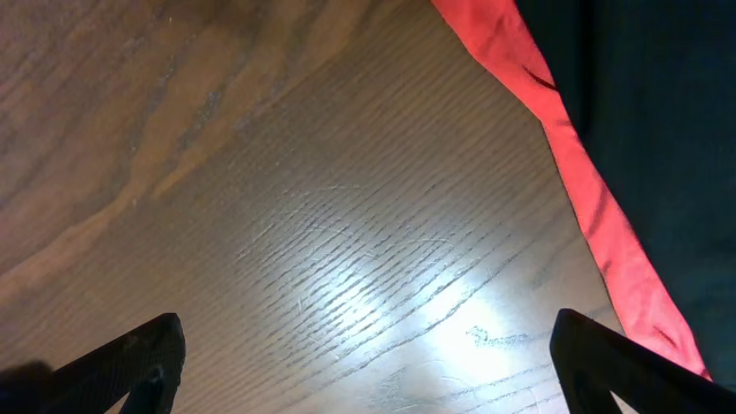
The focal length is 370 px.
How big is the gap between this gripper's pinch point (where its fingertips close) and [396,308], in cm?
14.4

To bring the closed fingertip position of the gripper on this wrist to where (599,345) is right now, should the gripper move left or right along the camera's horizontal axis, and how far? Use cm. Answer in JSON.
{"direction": "right", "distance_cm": 4.9}

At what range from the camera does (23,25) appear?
181 mm

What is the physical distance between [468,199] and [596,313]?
118 mm

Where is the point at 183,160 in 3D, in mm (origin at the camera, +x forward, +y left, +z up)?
(203, 99, 25)

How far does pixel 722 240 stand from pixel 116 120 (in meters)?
0.351

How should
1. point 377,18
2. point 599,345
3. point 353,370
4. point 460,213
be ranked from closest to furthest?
1. point 599,345
2. point 377,18
3. point 460,213
4. point 353,370

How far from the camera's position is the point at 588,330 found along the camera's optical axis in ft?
0.266

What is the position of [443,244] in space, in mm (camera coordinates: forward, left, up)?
(221, -47, -23)

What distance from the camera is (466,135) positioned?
20.1cm

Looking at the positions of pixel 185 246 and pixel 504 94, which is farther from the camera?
pixel 185 246

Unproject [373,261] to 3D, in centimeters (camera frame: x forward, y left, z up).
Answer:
(22.4, -0.5, -3.4)

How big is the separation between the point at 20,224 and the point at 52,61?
9.8 centimetres

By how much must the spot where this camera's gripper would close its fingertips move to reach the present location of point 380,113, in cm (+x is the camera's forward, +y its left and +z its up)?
(10.2, -0.8, 8.3)

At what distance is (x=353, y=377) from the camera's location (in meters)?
0.251

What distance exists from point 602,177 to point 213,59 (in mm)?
219

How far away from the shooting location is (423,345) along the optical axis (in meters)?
0.244

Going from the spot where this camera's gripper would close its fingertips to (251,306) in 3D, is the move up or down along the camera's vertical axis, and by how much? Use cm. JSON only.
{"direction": "down", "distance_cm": 2.8}

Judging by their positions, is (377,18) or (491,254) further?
(491,254)

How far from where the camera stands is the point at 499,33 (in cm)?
18.5

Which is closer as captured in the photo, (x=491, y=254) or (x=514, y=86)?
(x=514, y=86)

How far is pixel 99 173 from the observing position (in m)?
0.205

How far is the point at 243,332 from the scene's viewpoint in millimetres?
239

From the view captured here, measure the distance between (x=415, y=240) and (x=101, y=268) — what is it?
190 millimetres

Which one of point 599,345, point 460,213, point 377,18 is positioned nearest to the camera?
point 599,345

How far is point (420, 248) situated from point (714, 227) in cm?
17.3

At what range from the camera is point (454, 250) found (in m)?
0.222
